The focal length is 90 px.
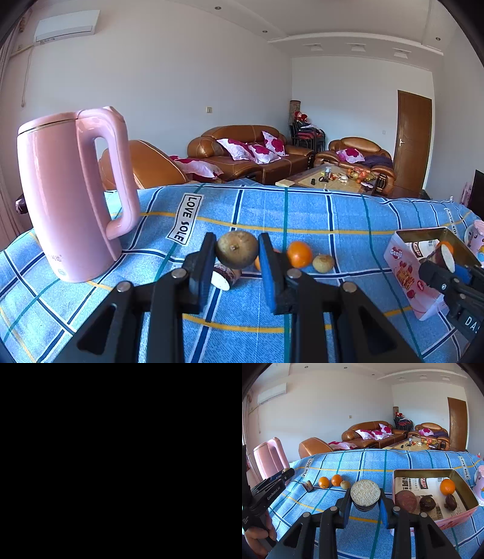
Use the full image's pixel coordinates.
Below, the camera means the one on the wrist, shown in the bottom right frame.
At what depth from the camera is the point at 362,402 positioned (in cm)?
249.4

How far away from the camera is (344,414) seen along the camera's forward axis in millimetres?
2270

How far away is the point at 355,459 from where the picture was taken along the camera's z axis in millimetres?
314

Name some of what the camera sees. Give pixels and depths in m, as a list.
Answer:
- tin (423, 471): 0.211 m
- small yellowish fruit (345, 484): 0.243 m

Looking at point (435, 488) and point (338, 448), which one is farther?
point (338, 448)

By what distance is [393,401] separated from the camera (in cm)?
343.9

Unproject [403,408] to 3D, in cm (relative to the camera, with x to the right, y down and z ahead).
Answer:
(175.4, -263.5, 331.4)

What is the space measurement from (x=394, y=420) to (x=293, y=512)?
165.22 inches

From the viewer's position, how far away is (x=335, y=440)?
2343 mm

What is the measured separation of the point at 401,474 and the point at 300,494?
311 mm

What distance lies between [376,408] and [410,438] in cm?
162.8

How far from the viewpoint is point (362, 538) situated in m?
0.12

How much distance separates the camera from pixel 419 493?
19.4 cm

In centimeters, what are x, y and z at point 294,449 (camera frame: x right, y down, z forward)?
(-158.7, -39.3, 167.8)

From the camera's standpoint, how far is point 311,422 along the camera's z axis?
1.77 m

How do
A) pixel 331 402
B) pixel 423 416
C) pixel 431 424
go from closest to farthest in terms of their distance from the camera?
1. pixel 331 402
2. pixel 431 424
3. pixel 423 416

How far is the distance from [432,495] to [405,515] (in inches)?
7.03

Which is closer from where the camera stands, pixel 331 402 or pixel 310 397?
pixel 310 397
